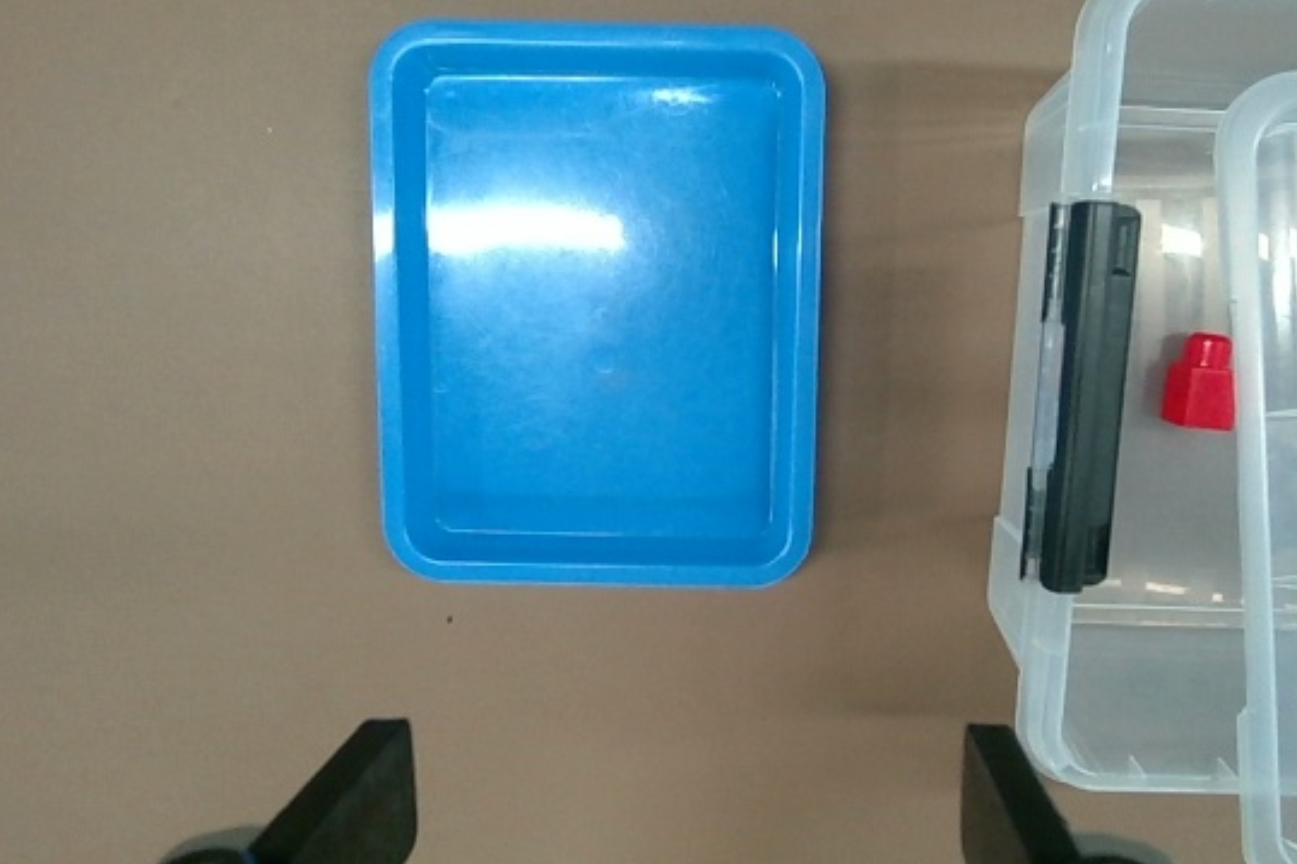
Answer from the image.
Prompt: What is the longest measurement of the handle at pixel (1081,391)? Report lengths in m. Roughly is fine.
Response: 0.18 m end to end.

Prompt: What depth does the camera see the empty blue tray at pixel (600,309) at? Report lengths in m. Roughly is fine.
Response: Close to 0.58 m.

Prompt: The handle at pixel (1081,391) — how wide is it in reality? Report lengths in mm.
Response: Somewhere near 39 mm.

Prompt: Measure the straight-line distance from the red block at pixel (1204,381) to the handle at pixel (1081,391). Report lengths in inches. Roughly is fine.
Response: About 7 in.

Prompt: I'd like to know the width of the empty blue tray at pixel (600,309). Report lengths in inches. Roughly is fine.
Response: Roughly 10 in.

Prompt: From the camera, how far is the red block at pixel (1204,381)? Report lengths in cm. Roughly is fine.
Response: It's roughly 55 cm from the lens.

